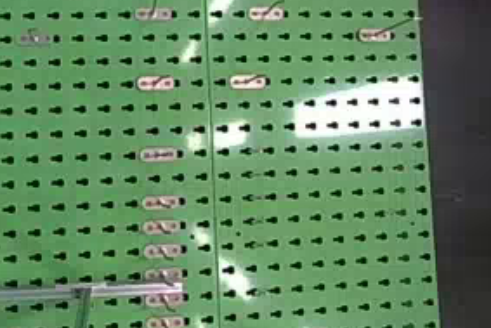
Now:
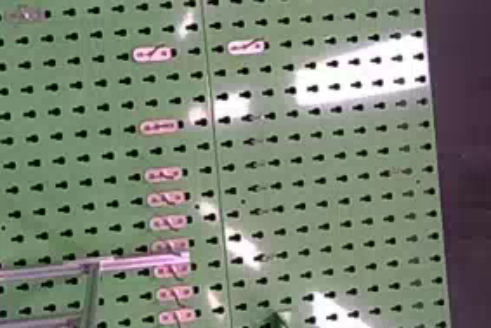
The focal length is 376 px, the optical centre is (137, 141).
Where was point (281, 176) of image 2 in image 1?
[277, 210]
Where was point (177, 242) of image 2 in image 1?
[171, 271]
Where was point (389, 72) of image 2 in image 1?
[386, 113]
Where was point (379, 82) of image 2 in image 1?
[375, 123]
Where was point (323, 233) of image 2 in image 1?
[317, 270]
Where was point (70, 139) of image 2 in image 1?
[70, 162]
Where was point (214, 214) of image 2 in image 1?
[208, 245]
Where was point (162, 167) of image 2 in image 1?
[159, 195]
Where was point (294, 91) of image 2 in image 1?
[292, 127]
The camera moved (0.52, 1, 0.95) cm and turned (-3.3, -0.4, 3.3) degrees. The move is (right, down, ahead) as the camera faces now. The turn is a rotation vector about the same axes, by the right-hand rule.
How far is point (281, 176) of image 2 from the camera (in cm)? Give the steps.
In image 1: (277, 210)
Lens distortion: small
Without the rotation = (277, 210) rotated by (3.3, 0.4, -3.3) degrees = (282, 180)
Disparity in y = 180 - 176 = 4 px, too small to triangulate
Depth ~ 79.6 cm
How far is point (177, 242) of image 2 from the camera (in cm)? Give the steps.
In image 1: (171, 271)
Lens distortion: small
Without the rotation = (171, 271) rotated by (3.3, 0.4, -3.3) degrees = (180, 245)
Disparity in x = 180 - 177 = 3 px, too small to triangulate
Depth ~ 77.9 cm
